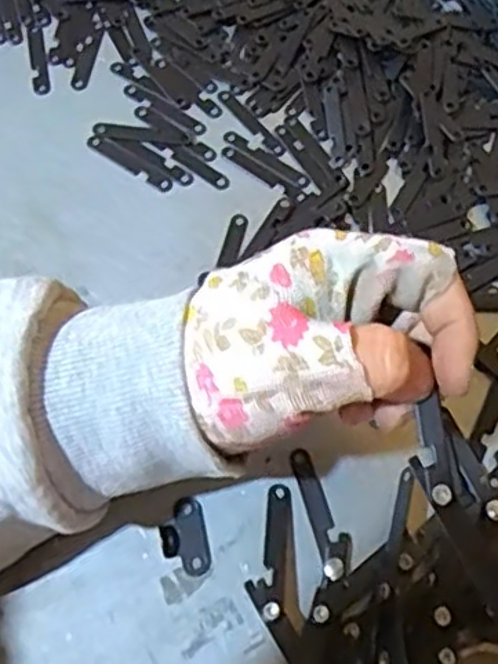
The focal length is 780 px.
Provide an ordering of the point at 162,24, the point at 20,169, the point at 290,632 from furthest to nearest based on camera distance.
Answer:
the point at 162,24 > the point at 20,169 > the point at 290,632

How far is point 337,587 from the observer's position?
1.057ft

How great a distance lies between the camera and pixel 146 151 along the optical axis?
1.302 ft

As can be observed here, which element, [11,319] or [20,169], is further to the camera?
[20,169]

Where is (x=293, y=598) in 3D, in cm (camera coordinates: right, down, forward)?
(1.7, 10.0, 31.8)

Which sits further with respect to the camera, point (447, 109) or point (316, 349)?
point (447, 109)

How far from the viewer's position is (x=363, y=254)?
0.845 feet

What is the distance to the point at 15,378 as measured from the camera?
25.7cm

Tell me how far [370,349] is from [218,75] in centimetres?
23.9

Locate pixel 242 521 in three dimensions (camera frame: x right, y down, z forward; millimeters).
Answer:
(-2, 75, 333)

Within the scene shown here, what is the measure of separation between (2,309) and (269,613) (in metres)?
0.15

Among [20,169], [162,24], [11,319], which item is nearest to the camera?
[11,319]

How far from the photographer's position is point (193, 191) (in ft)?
1.28

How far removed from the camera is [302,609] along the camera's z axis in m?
0.32

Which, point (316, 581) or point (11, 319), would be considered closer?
point (11, 319)

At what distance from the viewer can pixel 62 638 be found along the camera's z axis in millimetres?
314

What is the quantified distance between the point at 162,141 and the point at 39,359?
17.1 centimetres

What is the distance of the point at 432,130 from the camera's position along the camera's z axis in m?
0.40

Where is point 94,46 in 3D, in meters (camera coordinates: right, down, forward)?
(-0.087, -0.161, 0.425)

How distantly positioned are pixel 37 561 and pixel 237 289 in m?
0.14

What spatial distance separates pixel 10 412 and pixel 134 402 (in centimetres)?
3.8

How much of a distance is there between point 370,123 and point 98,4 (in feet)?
0.57

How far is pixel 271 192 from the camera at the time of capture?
39.2 cm
